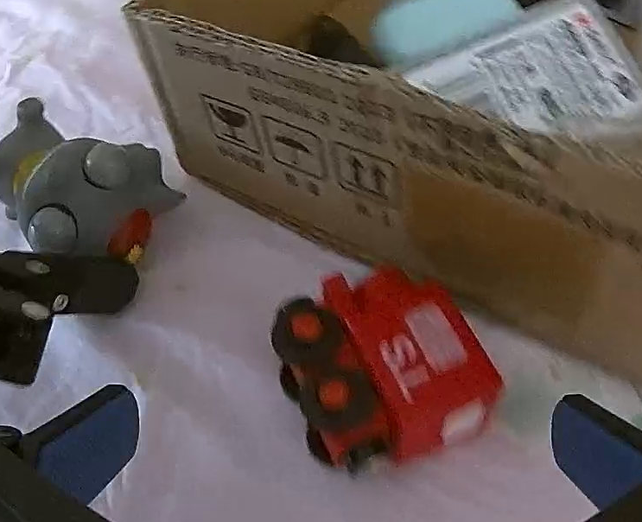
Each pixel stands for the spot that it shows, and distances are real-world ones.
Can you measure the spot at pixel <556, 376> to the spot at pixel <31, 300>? Around 5.8 in, point to point.
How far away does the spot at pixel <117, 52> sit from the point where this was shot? Around 11.4 in.
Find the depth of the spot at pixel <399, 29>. The depth is 8.7 in.
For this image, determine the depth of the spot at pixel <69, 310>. The spot at pixel <69, 310> sits about 7.0 in away.
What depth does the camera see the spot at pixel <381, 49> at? It's roughly 8.8 in from the lens.
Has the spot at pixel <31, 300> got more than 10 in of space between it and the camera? No
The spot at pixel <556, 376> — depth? It's about 7.0 in away.
